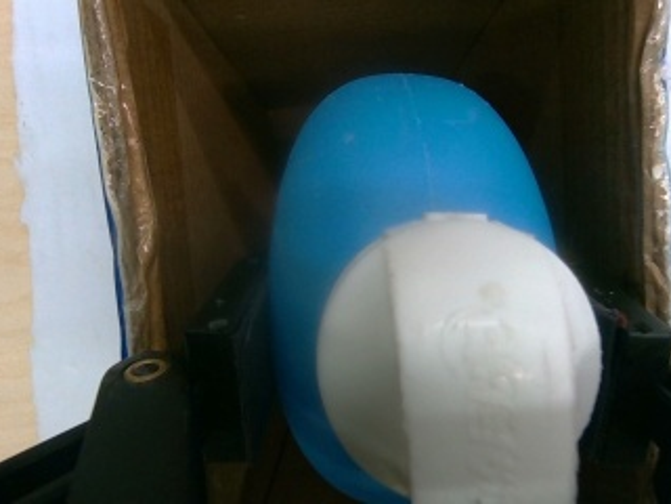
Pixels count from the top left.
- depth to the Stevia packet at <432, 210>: No Stevia packet visible
- white cap visible: Yes
- the spot at pixel <214, 196>-the spot at pixel <284, 372> closer to camera: The spot at pixel <284, 372>
- depth at the cardboard box at <131, 211>: 8.4 cm
- viewer distance to the spot at pixel <3, 284>: 27.2 cm
